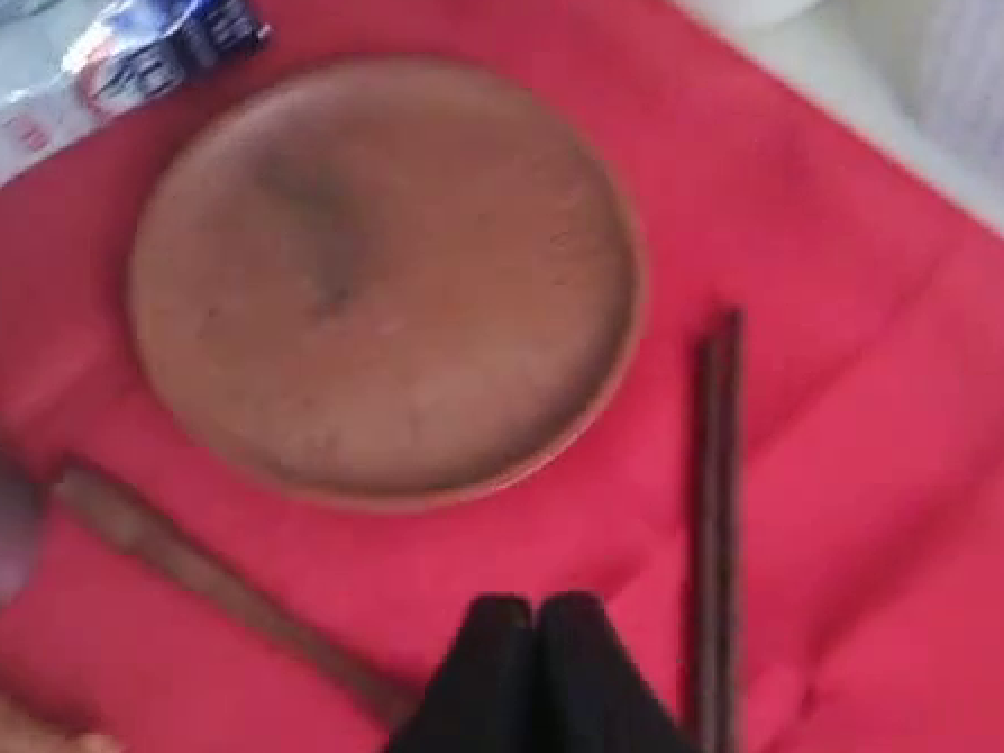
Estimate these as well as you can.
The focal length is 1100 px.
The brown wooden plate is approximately 5.7 in in width.
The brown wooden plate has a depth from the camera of 12.8 in.
